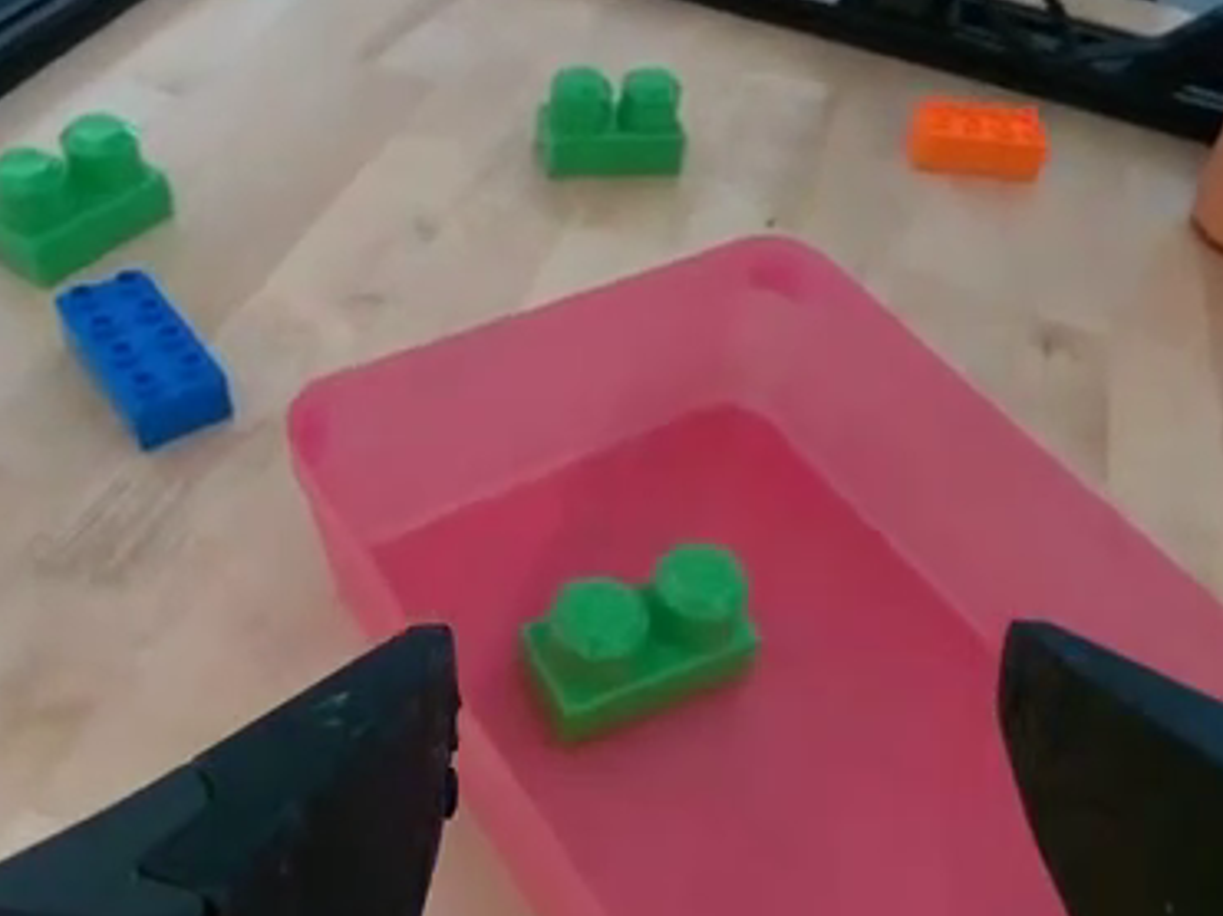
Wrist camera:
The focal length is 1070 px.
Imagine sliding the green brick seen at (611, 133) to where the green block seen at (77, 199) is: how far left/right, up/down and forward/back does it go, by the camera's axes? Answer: Left: 7.6in, then down: 2.1in, then back: 3.3in.
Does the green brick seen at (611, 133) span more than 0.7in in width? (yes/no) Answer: Yes.
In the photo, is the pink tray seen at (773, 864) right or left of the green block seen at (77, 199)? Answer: Right.
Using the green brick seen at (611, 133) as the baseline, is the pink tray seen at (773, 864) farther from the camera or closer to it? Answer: Closer.
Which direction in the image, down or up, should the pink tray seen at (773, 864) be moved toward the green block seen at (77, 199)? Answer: Up.
